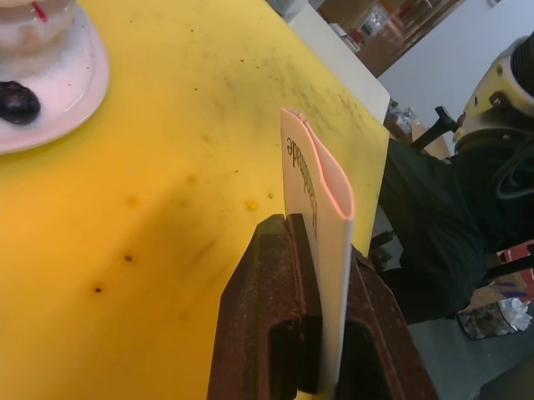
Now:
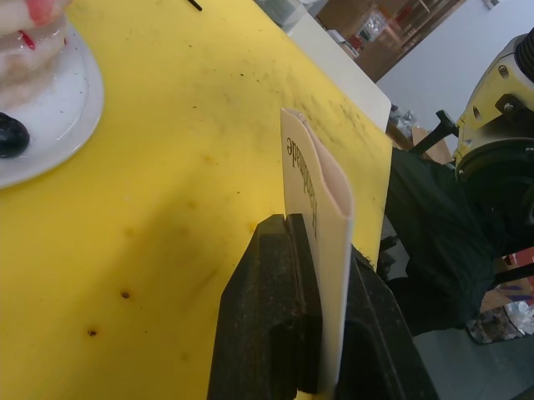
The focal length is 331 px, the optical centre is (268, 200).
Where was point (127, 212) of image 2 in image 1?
[130, 183]
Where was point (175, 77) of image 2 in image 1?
[177, 59]
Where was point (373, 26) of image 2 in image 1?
[375, 20]
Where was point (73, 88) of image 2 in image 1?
[80, 64]
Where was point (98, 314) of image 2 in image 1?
[104, 273]
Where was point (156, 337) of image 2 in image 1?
[157, 297]
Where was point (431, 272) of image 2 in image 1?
[426, 265]
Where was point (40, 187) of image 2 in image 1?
[49, 155]
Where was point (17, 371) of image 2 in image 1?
[30, 317]
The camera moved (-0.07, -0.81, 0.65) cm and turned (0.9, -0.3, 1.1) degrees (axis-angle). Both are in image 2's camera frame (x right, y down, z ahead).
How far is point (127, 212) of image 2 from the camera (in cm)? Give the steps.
Match in image 1: (130, 183)
Lens distortion: small
Without the rotation = (130, 183) rotated by (-0.9, 0.3, -1.1) degrees = (132, 191)
Disparity in y = 191 - 212 = -21 px
Pixels from centre = 191 - 200 = -9 px
Depth = (focal length * move down - pixels from centre * move ahead) / disparity = (331 * (-0.81) - (-9) * 0.65) / (-21) = (-268.11 - (-5.85)) / (-21) = -262.26 / (-21) = 12.5 cm
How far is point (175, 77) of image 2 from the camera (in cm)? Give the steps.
Match in image 1: (177, 59)
Lens distortion: small
Without the rotation = (177, 59) rotated by (-0.9, 0.3, -1.1) degrees = (177, 67)
Disparity in y = 67 - 77 = -10 px
Pixels from centre = 67 - 200 = -133 px
Depth = (focal length * move down - pixels from centre * move ahead) / disparity = (331 * (-0.81) - (-133) * 0.65) / (-10) = (-268.11 - (-86.45)) / (-10) = -181.66 / (-10) = 18.2 cm
